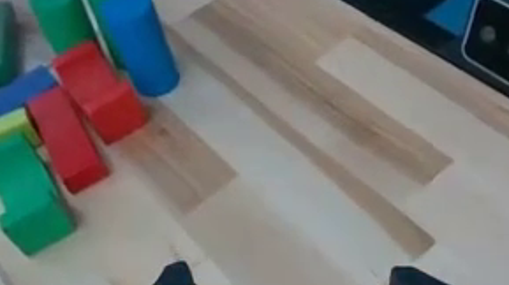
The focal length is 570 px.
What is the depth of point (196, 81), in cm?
36.2
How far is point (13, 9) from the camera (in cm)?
42.4
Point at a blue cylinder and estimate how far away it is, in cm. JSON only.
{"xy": [136, 36], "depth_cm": 32.2}
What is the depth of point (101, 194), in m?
0.32
